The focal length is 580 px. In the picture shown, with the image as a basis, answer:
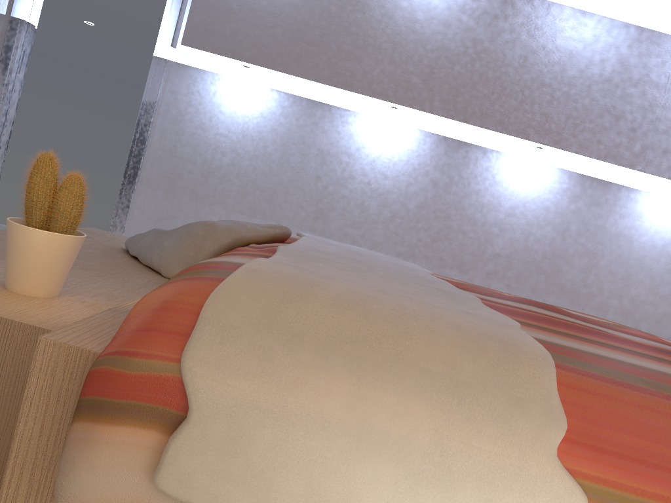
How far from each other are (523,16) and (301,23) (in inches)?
52.5

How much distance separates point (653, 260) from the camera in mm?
3785

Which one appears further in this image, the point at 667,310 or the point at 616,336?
the point at 667,310

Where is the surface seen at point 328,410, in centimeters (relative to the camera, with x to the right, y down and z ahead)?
(-1, 19, 68)

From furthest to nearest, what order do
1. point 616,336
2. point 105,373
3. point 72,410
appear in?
point 616,336 > point 72,410 > point 105,373

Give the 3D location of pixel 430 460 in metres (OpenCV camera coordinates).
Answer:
(0.11, 0.25, 0.68)

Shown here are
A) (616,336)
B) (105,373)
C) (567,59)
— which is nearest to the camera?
(105,373)

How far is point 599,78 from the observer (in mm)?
3505

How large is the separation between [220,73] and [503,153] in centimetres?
189

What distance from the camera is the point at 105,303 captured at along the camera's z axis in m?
1.21

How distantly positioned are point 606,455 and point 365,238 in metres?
3.08

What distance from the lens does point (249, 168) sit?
12.3 ft

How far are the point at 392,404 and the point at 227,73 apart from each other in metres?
3.38

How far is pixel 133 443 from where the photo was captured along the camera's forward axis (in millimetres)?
678

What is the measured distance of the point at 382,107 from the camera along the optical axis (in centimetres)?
371

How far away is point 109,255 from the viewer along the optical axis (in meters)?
1.83

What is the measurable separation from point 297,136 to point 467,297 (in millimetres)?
2646

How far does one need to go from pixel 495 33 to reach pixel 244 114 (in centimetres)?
162

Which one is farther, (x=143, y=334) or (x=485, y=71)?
(x=485, y=71)

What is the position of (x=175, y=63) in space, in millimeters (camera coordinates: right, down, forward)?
(-1019, -1203, 3710)

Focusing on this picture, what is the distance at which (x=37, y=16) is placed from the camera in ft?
12.4

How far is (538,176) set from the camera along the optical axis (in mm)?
3755

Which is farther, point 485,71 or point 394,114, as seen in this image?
point 394,114
